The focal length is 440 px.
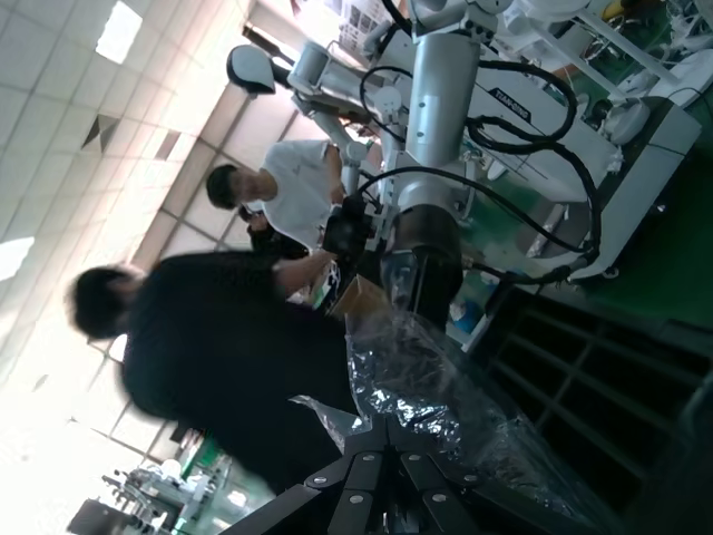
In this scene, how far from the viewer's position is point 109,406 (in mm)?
6805

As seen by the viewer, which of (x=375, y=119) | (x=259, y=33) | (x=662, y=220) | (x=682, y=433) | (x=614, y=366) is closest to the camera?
(x=682, y=433)

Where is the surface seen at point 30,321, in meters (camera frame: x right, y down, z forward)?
(-4.086, 0.708, 5.453)

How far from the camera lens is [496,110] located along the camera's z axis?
154.4cm

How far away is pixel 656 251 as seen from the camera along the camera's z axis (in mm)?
1533

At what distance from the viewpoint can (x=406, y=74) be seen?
1.42 m

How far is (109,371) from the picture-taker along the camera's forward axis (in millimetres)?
6840

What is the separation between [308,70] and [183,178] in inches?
255.59

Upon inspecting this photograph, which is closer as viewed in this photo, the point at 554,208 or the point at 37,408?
the point at 554,208

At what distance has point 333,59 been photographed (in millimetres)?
1388

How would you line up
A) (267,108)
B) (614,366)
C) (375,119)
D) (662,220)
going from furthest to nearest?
(267,108), (662,220), (375,119), (614,366)

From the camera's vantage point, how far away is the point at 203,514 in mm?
6438

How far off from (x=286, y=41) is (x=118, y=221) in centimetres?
351.0

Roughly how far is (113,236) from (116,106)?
89.53 inches

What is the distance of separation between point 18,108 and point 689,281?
4514 mm

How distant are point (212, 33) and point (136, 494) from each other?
21.533 ft

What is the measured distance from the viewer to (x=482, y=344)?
582 mm

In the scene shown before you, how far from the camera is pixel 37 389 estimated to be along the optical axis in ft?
21.51

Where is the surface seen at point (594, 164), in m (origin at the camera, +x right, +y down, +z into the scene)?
(0.882, -0.371, 1.596)

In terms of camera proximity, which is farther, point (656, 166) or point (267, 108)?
point (267, 108)

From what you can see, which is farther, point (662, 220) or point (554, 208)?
point (554, 208)

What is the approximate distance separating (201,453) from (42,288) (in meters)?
3.19

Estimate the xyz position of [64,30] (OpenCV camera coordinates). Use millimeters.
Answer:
(-2348, -1897, 3494)
